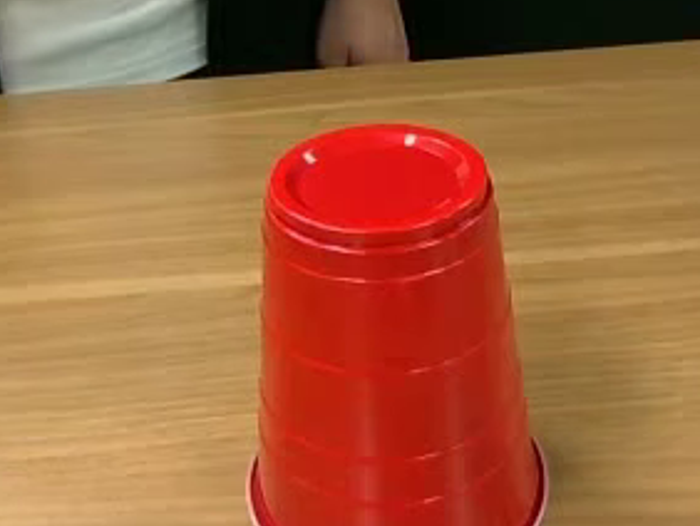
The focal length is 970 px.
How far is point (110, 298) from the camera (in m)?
0.418
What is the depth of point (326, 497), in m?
0.268
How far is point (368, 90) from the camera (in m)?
0.594
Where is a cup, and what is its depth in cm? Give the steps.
Pixel: (400, 467)
Endpoints: (262, 387), (516, 340)
Span in pixels = √((516 - 262)² + (387 - 340)²) = 258 px
Actual span ≈ 7.3 cm
Depth = focal length · actual span / span in pixels = 970 · 7.3 / 258 = 27.4 cm
